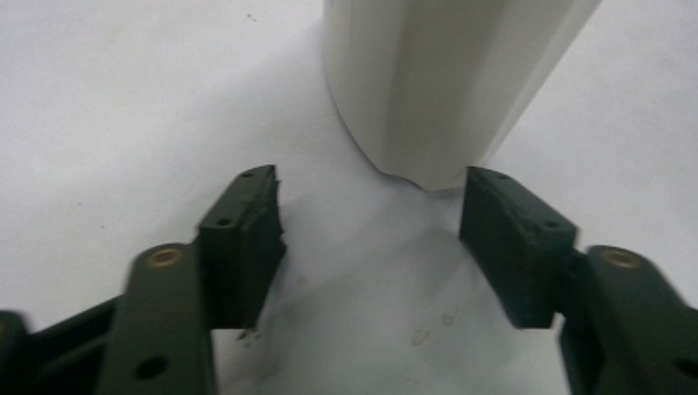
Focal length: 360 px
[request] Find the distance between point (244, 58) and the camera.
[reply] 14.0 cm.
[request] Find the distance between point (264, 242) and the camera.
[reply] 8.2 cm.
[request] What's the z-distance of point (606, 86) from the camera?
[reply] 14.0 cm.
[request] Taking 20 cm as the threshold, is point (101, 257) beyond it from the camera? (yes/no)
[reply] No.
